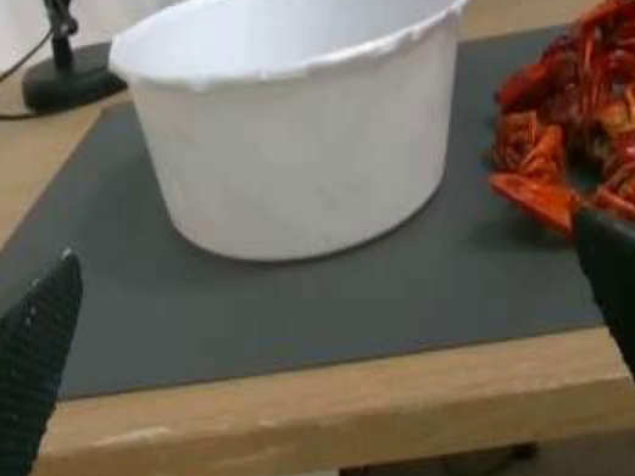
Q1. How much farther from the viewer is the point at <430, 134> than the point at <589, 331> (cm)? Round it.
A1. 8 cm

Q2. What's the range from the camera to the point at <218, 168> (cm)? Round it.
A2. 34 cm

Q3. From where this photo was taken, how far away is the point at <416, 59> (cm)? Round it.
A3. 33 cm

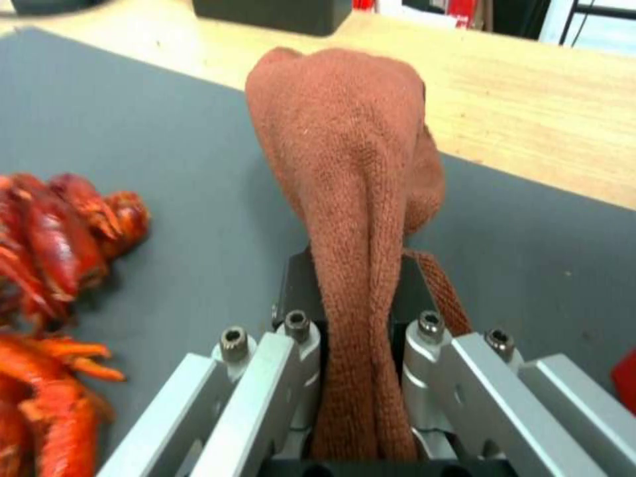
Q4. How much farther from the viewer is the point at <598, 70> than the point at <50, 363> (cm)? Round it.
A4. 23 cm

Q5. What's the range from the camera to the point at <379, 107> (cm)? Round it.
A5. 12 cm

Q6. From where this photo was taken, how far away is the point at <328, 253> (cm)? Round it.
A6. 10 cm

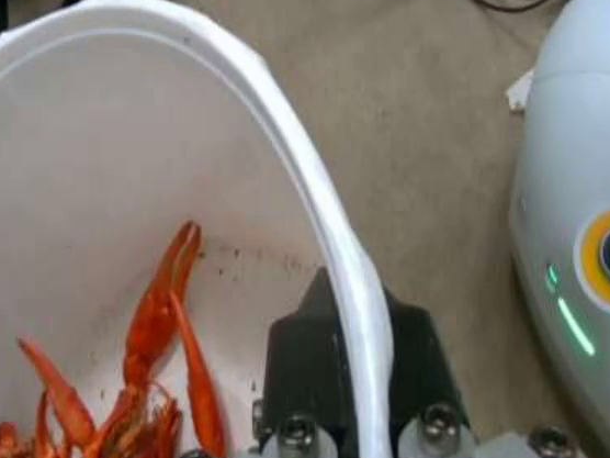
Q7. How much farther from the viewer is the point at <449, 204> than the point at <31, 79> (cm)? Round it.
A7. 70 cm

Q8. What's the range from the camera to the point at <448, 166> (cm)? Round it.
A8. 95 cm

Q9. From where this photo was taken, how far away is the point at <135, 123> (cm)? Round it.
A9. 23 cm

